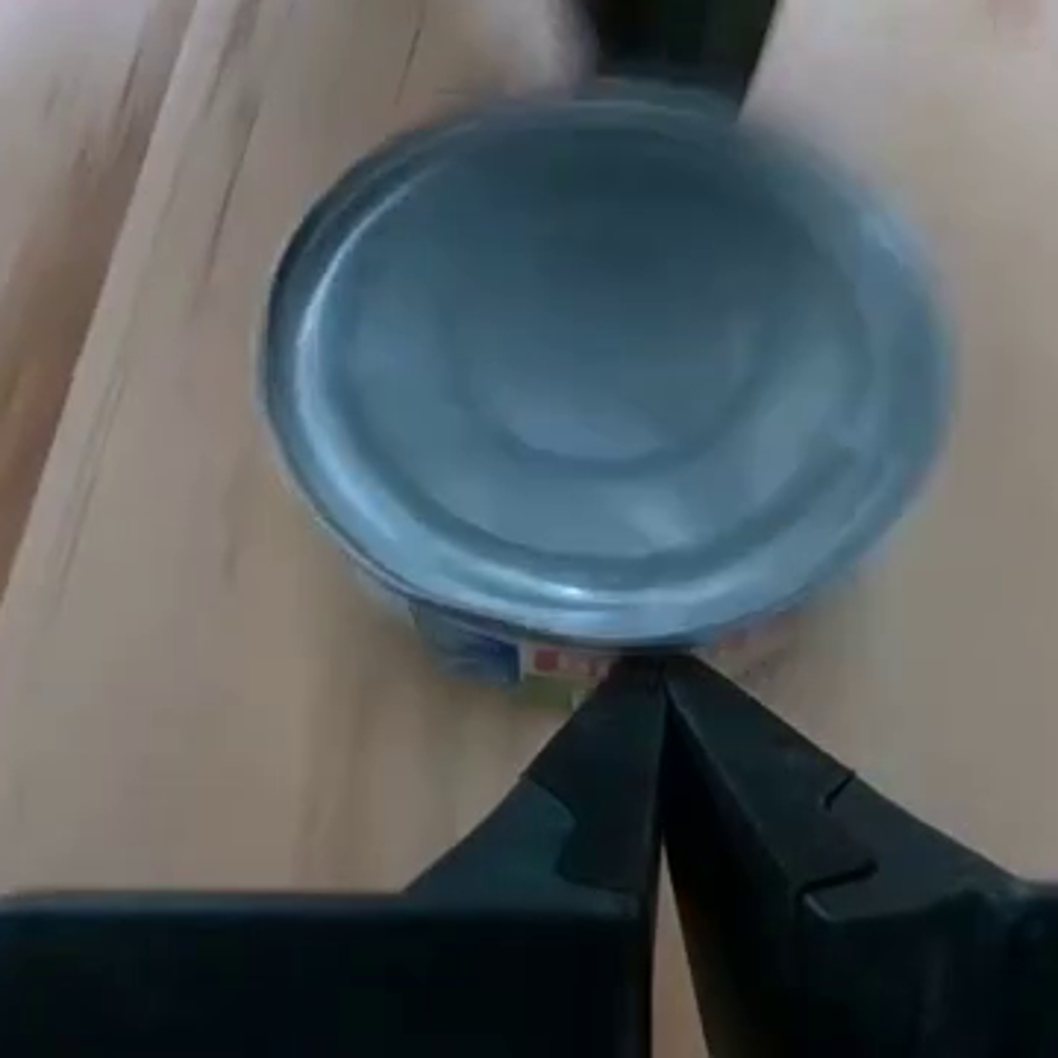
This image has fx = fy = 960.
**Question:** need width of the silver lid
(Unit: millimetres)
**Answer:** 93

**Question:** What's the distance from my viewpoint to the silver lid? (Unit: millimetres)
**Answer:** 132

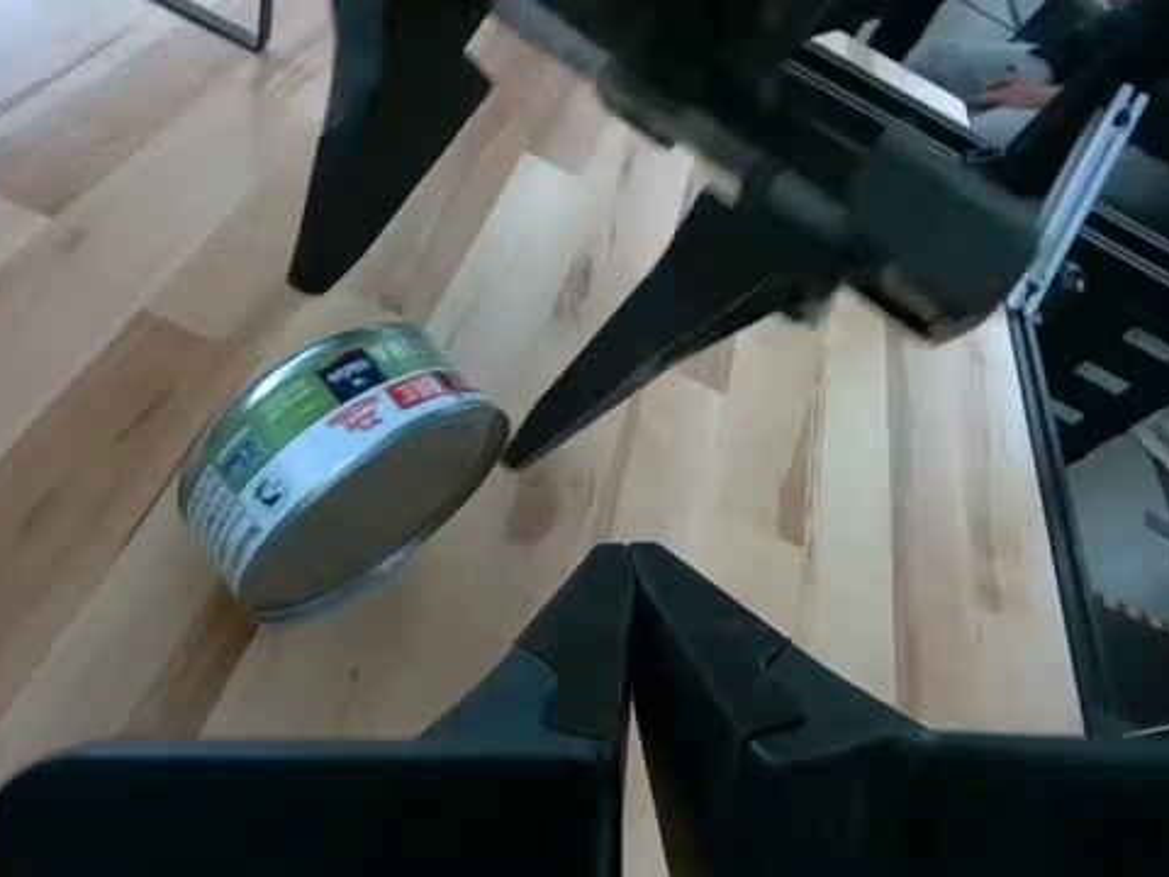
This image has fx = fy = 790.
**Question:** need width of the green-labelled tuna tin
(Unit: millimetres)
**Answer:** 72

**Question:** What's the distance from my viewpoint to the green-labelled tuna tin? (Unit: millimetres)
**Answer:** 176

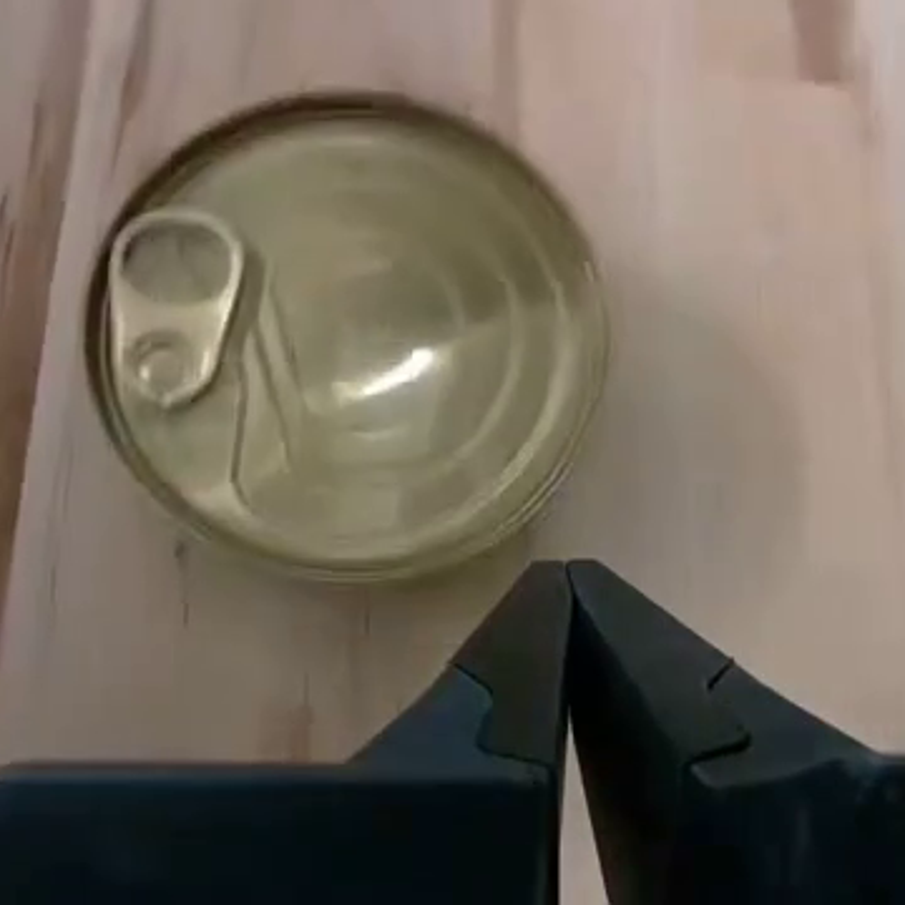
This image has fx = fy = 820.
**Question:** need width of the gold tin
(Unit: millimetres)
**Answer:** 82

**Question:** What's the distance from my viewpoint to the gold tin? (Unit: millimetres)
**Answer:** 136

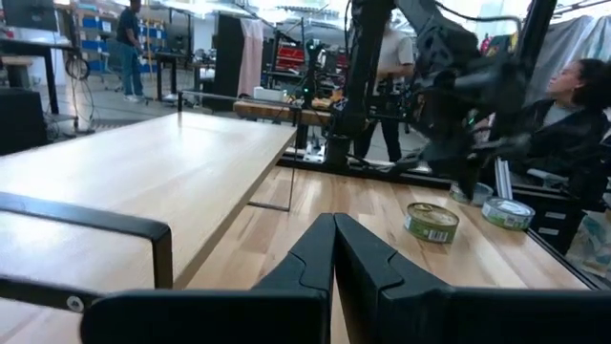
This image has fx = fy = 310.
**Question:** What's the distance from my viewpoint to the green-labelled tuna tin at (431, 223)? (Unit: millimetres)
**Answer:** 494

